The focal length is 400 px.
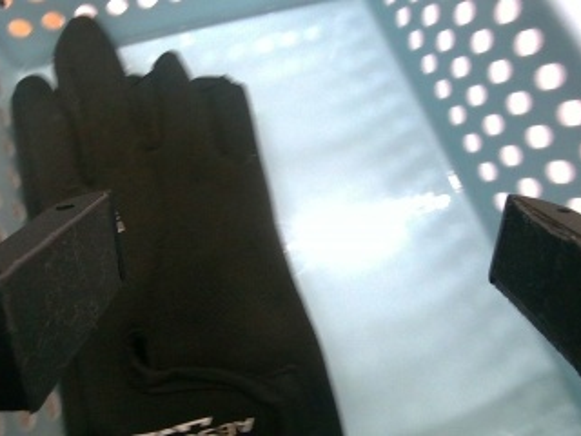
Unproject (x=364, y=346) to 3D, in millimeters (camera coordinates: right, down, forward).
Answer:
(31, 54, 168)

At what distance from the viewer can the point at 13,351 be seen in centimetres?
5.7

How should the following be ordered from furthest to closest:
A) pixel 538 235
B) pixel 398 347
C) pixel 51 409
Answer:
pixel 398 347 → pixel 51 409 → pixel 538 235

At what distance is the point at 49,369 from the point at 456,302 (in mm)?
163

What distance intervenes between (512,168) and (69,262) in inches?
6.39

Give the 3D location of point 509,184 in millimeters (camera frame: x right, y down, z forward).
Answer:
(91, -14, 166)

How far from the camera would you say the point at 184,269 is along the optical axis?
6.63 inches

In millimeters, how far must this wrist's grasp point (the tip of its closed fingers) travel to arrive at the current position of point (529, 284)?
53

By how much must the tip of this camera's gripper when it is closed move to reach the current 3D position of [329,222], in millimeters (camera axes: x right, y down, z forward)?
(11, 0, 72)

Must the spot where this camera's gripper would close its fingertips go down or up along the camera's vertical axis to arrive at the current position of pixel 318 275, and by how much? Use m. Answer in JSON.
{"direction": "down", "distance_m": 0.023}

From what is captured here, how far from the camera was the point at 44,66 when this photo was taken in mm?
192

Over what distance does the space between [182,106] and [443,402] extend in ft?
0.581

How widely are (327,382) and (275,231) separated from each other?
6.6 cm

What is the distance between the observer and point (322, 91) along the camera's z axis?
8.04 inches

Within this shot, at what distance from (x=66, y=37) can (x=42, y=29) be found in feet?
0.033

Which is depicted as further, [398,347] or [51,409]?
[398,347]

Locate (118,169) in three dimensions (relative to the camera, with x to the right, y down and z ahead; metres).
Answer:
(-0.079, -0.022, 0.179)

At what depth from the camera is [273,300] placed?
0.167 metres

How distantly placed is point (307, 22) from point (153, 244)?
145 millimetres

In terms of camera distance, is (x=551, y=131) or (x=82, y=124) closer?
(x=551, y=131)

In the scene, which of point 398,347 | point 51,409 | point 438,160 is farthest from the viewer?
point 438,160

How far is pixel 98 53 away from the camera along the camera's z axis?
0.190 metres

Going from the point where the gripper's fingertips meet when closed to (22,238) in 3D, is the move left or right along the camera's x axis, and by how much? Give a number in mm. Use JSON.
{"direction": "left", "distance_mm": 53}

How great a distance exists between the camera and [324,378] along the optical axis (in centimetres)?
15.9

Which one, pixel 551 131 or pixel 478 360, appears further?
pixel 478 360

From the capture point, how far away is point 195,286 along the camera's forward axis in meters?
0.167

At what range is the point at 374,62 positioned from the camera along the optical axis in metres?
0.213
